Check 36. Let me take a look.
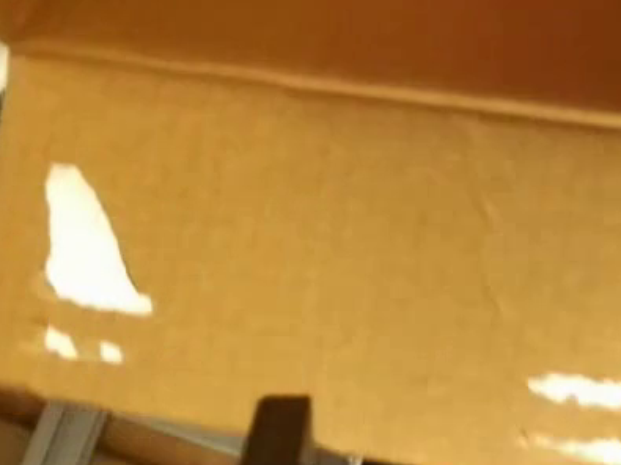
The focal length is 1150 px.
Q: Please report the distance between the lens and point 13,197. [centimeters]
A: roughly 36.6 cm
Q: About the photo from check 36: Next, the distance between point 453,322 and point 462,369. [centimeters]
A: roughly 1.4 cm
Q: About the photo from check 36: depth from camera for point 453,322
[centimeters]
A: roughly 32.5 cm
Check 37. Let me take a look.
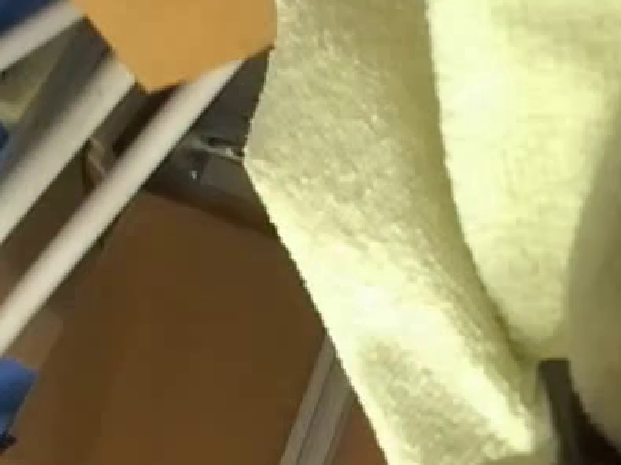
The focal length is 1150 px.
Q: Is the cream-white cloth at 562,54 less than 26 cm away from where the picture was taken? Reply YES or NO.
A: YES
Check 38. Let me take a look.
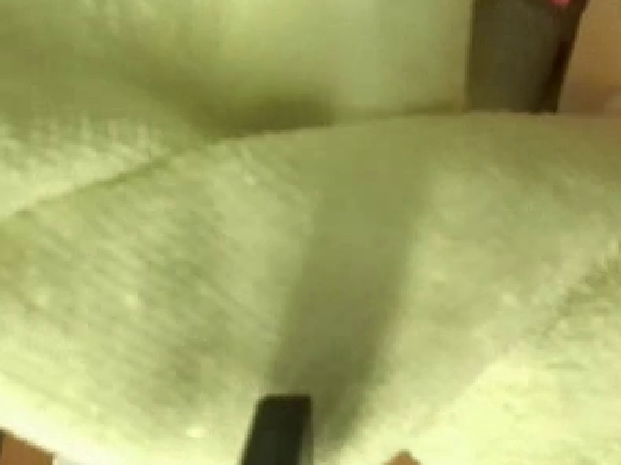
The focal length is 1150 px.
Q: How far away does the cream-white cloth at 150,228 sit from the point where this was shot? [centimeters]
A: roughly 15.2 cm
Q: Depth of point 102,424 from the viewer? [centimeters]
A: roughly 15.0 cm
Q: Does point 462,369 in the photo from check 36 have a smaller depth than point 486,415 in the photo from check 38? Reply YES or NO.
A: NO
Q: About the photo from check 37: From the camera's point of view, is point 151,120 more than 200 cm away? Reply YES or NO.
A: NO
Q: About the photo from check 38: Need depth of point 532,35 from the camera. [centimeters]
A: roughly 19.1 cm
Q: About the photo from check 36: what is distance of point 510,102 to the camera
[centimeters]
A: roughly 32.4 cm
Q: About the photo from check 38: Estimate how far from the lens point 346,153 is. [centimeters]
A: roughly 15.6 cm
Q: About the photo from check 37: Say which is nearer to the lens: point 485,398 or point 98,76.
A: point 485,398
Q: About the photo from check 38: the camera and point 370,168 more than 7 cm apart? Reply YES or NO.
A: YES
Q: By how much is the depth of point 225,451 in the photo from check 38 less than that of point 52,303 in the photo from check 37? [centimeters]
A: 108.1 cm
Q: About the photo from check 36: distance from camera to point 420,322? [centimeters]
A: roughly 32.8 cm
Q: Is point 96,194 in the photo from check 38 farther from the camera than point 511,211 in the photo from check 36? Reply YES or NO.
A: NO
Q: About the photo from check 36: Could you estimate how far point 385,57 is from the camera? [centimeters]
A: roughly 34.1 cm
